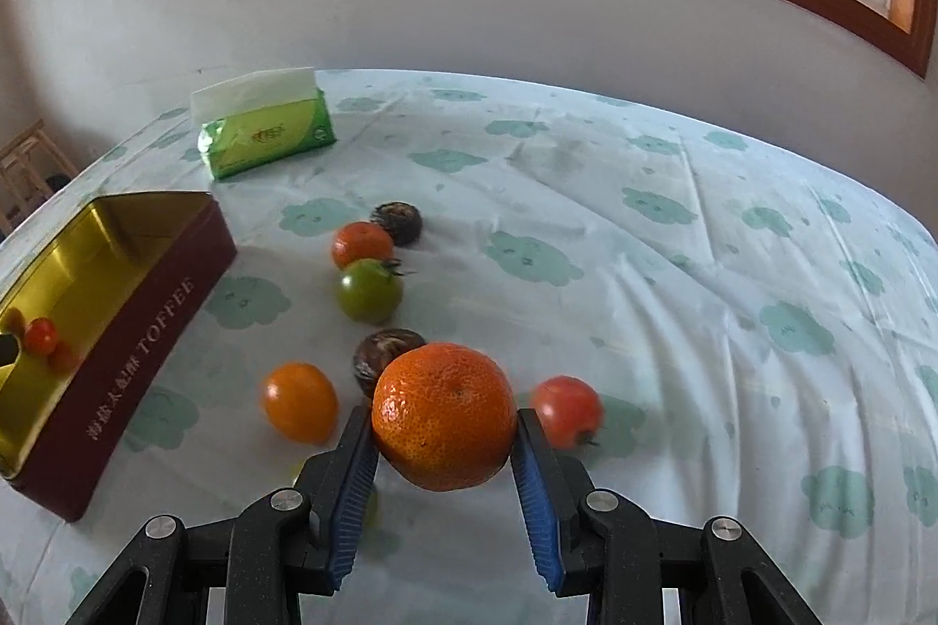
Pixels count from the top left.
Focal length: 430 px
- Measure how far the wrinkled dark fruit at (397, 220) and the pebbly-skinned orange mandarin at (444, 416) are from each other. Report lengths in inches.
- I get 8.0 in.
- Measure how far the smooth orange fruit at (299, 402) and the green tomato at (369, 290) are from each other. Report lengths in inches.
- I get 2.8 in.
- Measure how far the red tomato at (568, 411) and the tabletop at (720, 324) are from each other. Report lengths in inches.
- I get 5.4 in.
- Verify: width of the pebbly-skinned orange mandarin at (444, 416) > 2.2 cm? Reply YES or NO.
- YES
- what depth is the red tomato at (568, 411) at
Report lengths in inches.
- Around 6.8 in.
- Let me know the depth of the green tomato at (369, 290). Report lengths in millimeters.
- Approximately 223 mm.
